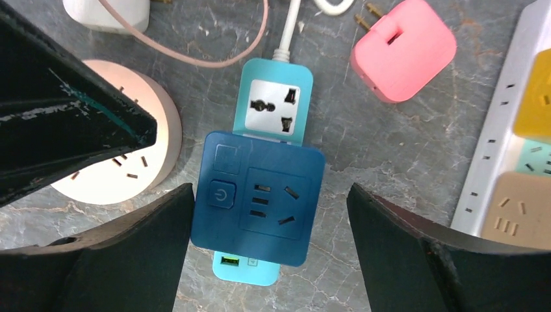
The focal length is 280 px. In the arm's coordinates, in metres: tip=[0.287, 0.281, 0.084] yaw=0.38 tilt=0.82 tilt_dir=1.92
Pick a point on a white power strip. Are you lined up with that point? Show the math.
White power strip: at (501, 130)
Spot straight below the gripper: (271, 188)
Offset right in the picture ~ 0.168 m
Offset up in the picture ~ 0.032 m
Picture right, in the arm's axes = (cos(yaw), sin(yaw)) = (cos(0.38), sin(0.38)) = (0.929, 0.371)
Picture up, in the arm's axes = (-sin(yaw), cos(yaw)) = (-0.371, 0.929)
Move = offset right * picture right + offset up * picture up = 0.168 * (0.929, 0.371) + 0.032 * (-0.371, 0.929) = (0.144, 0.092) m
New position = tip + move = (0.287, 0.281) + (0.144, 0.092) = (0.431, 0.373) m
Distance to move = sqrt(0.144**2 + 0.092**2) = 0.171 m
Lined up (within 0.02 m)? 0.171 >= 0.02, so no
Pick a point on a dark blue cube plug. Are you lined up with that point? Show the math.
Dark blue cube plug: at (260, 198)
Spot straight below the gripper: (271, 188)
Offset right in the picture ~ -0.005 m
Offset up in the picture ~ -0.002 m
Picture right, in the arm's axes = (cos(yaw), sin(yaw)) = (cos(0.38), sin(0.38)) = (0.929, 0.371)
Picture up, in the arm's axes = (-sin(yaw), cos(yaw)) = (-0.371, 0.929)
Move = offset right * picture right + offset up * picture up = -0.005 * (0.929, 0.371) + (-0.002) * (-0.371, 0.929) = (-0.004, -0.004) m
New position = tip + move = (0.287, 0.281) + (-0.004, -0.004) = (0.283, 0.277) m
Distance to move = sqrt((-0.004)**2 + (-0.004)**2) = 0.006 m
Lined up (within 0.02 m)? 0.006 < 0.02, so yes
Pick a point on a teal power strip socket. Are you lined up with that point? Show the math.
Teal power strip socket: at (275, 97)
Spot straight below the gripper: (271, 188)
Offset right in the picture ~ 0.004 m
Offset up in the picture ~ 0.053 m
Picture right, in the arm's axes = (cos(yaw), sin(yaw)) = (cos(0.38), sin(0.38)) = (0.929, 0.371)
Picture up, in the arm's axes = (-sin(yaw), cos(yaw)) = (-0.371, 0.929)
Move = offset right * picture right + offset up * picture up = 0.004 * (0.929, 0.371) + 0.053 * (-0.371, 0.929) = (-0.016, 0.051) m
New position = tip + move = (0.287, 0.281) + (-0.016, 0.051) = (0.271, 0.332) m
Distance to move = sqrt((-0.016)**2 + 0.051**2) = 0.053 m
Lined up (within 0.02 m)? 0.053 >= 0.02, so no
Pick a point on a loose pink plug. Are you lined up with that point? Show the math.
Loose pink plug: at (403, 48)
Spot straight below the gripper: (271, 188)
Offset right in the picture ~ 0.097 m
Offset up in the picture ~ 0.091 m
Picture right, in the arm's axes = (cos(yaw), sin(yaw)) = (cos(0.38), sin(0.38)) = (0.929, 0.371)
Picture up, in the arm's axes = (-sin(yaw), cos(yaw)) = (-0.371, 0.929)
Move = offset right * picture right + offset up * picture up = 0.097 * (0.929, 0.371) + 0.091 * (-0.371, 0.929) = (0.056, 0.121) m
New position = tip + move = (0.287, 0.281) + (0.056, 0.121) = (0.343, 0.402) m
Distance to move = sqrt(0.056**2 + 0.121**2) = 0.133 m
Lined up (within 0.02 m)? 0.133 >= 0.02, so no
